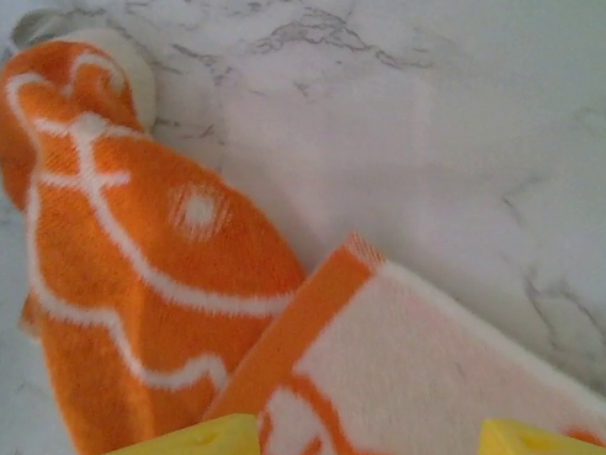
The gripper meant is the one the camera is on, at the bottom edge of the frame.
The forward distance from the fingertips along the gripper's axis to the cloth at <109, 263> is 7.8 cm.
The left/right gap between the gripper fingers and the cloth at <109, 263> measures 8.9 cm left.
